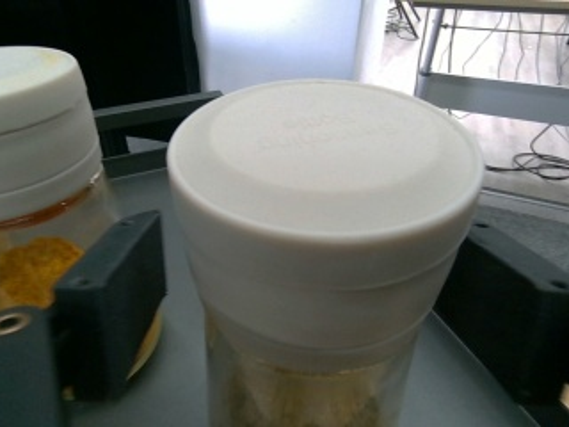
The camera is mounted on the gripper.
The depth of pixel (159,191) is 27.7 centimetres.
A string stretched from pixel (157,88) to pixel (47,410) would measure 153.2 centimetres.
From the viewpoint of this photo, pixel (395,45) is 362.0 centimetres away.
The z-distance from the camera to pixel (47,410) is 4.4 centimetres.
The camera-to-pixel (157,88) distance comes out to 142.3 centimetres.
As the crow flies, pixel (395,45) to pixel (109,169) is 384.3 centimetres.
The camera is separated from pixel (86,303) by 6.3 centimetres.
